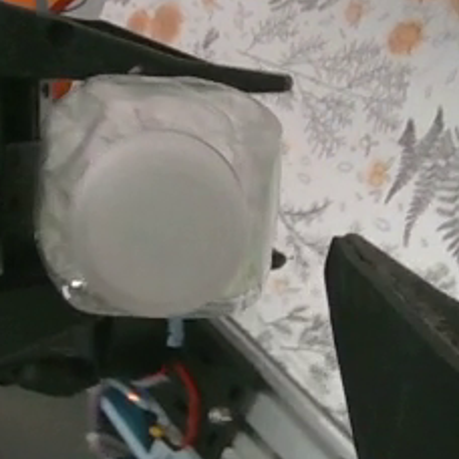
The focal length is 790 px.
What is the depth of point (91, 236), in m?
0.136
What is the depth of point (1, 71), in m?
0.212
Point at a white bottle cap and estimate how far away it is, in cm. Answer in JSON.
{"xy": [158, 226], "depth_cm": 13.6}
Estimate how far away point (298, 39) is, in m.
0.529
